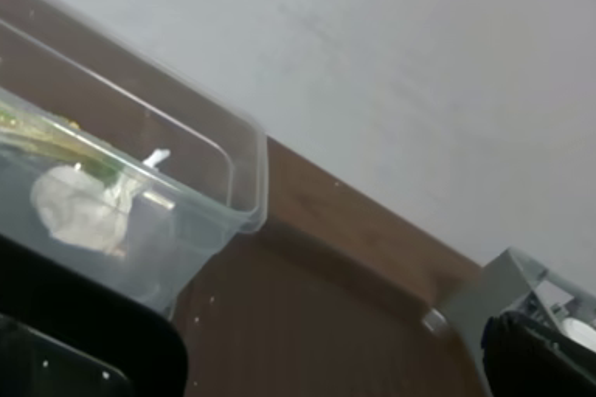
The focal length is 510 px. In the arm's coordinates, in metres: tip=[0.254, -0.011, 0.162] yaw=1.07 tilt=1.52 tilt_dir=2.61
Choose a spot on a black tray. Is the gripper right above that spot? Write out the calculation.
Black tray: pixel (107, 343)
Where the gripper would land: below the picture
Gap right in the picture ≈ 0.016 m
Gap up in the picture ≈ 0.119 m
Picture right, in the arm's axes = (cos(yaw), sin(yaw)) = (cos(1.07), sin(1.07)) = (0.480, 0.877)
Picture up, in the arm's axes = (-sin(yaw), cos(yaw)) = (-0.877, 0.480)
Move = gap right × picture right + gap up × picture up = 0.016 × (0.480, 0.877) + 0.119 × (-0.877, 0.480) = (-0.097, 0.071) m
New position = tip + move = (0.254, -0.011) + (-0.097, 0.071) = (0.157, 0.060) m
Distance to move = √((-0.097)² + 0.071²) = 0.120 m
Lined up (within 0.02 m)? 0.120 ≥ 0.02, so no
